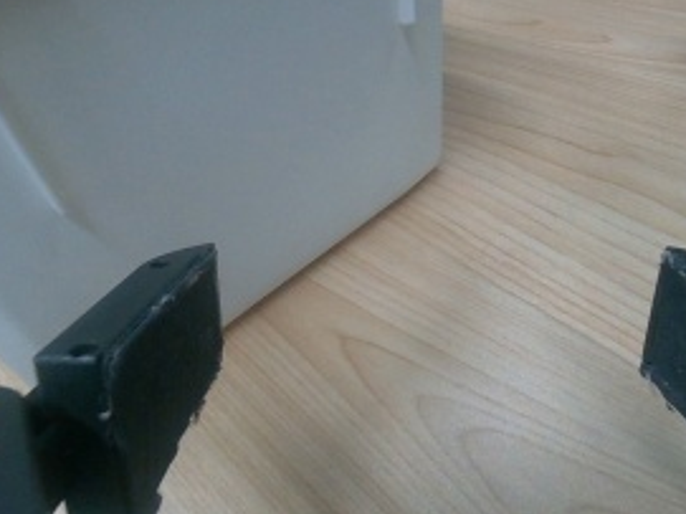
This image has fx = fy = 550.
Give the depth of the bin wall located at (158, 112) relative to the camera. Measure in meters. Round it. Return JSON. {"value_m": 0.12}
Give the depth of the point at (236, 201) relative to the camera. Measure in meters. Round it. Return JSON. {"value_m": 0.15}
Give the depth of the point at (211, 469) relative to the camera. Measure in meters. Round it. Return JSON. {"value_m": 0.14}
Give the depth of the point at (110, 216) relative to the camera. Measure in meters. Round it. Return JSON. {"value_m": 0.12}
